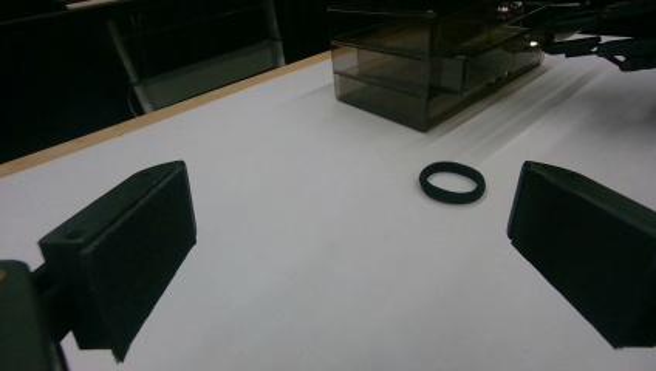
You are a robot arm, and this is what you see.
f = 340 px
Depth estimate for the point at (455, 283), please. 186 mm.
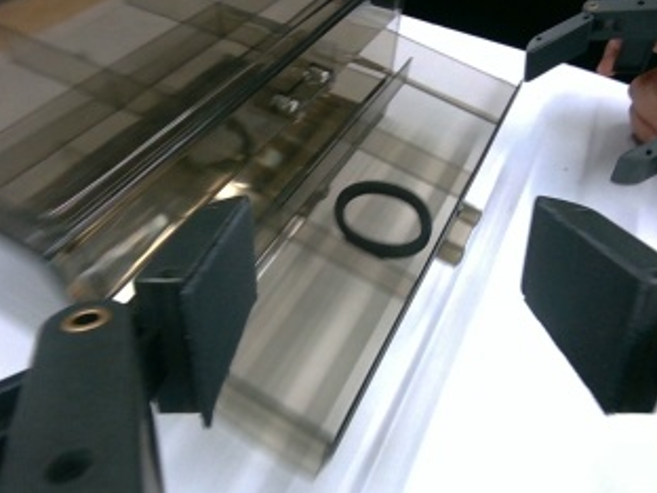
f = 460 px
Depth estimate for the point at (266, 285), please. 233 mm.
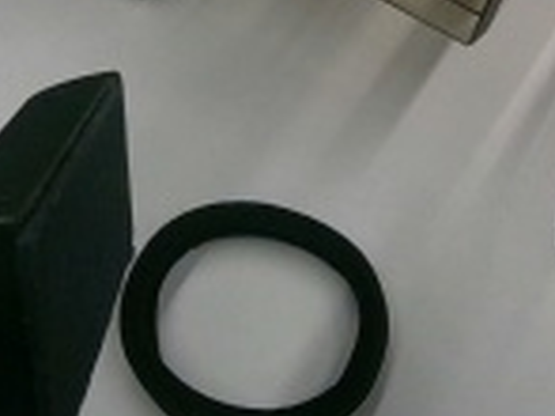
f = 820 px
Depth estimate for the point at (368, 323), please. 145 mm.
